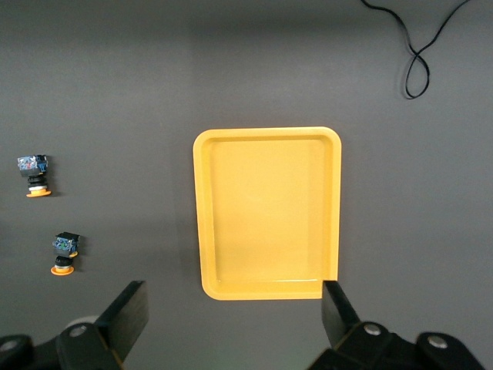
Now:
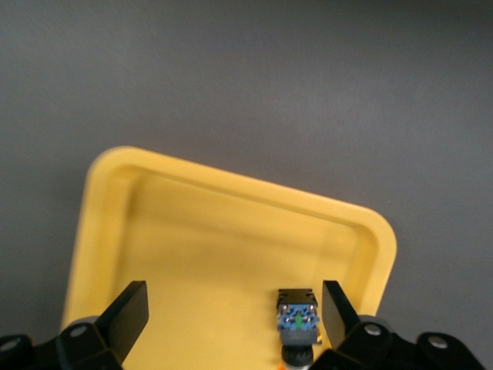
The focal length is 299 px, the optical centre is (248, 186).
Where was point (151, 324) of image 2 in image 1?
[235, 218]
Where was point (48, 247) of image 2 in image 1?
[174, 194]
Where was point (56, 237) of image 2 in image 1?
[177, 188]
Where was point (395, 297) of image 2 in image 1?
[351, 169]
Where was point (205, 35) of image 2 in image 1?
[226, 68]
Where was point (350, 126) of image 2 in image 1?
[306, 92]
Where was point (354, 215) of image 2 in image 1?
[317, 132]
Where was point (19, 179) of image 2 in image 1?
[151, 164]
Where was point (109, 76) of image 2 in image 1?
[185, 100]
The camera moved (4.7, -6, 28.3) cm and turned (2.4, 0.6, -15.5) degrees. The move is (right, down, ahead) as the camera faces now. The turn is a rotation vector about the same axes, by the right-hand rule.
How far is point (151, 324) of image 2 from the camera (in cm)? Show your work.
In image 1: (235, 218)
Lens distortion: small
Corrected for the turn = (235, 218) rotated by (-2.4, -0.6, 15.5) degrees = (222, 226)
Shift in y = 226 - 324 = -98 px
Pixels from centre = 226 - 186 = 40 px
Depth = (focal length · move down - pixels from centre · move ahead) / shift = (299 · (-6) - 40 · 28.3) / (-98) = (-1794 - 1132) / (-98) = -2926 / (-98) = 29.9 cm
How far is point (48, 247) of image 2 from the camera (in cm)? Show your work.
In image 1: (174, 194)
Lens distortion: small
Corrected for the turn = (174, 194) rotated by (-2.4, -0.6, 15.5) degrees = (170, 186)
Shift in x = 170 - 48 = 122 px
Pixels from centre = 170 - 248 = -78 px
Depth = (focal length · move right - pixels from centre · move ahead) / shift = (299 · 4.7 - (-78) · 28.3) / 122 = (1405.3 - (-2207.4)) / 122 = 3612.7 / 122 = 29.6 cm
